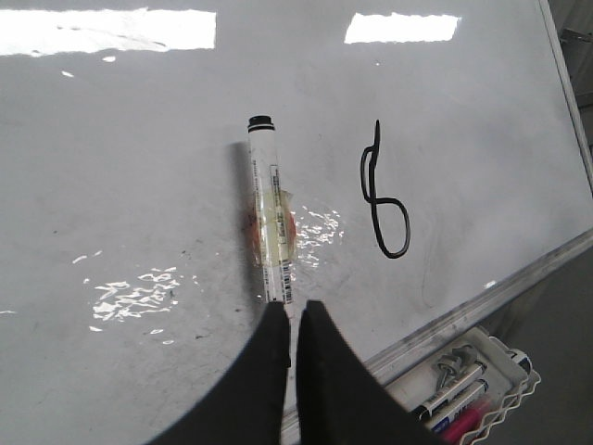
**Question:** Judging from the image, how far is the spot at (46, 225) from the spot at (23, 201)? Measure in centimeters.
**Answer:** 1.4 centimeters

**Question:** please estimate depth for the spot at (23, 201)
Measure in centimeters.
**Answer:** 20.0 centimeters

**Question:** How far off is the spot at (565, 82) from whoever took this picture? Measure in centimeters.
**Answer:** 55.8 centimeters

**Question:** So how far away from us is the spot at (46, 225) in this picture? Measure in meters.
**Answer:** 0.204 meters

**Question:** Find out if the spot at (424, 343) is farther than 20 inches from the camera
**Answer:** no

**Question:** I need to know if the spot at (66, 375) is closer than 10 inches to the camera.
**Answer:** yes

